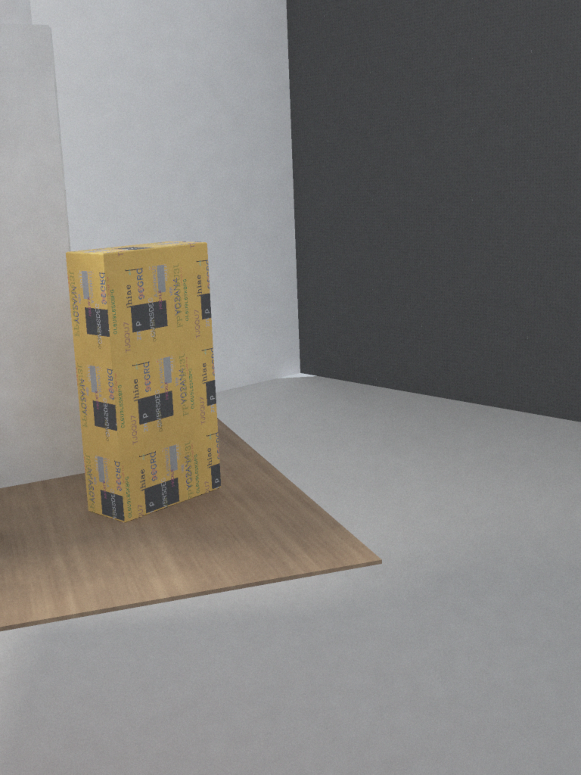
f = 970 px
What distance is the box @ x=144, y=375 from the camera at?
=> 0.64 meters.
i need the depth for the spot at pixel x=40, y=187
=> 0.70 meters.
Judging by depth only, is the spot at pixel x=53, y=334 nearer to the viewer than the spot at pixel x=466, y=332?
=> Yes.
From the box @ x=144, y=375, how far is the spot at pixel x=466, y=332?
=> 4.13 meters.
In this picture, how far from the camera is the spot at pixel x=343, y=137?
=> 5.01 meters.
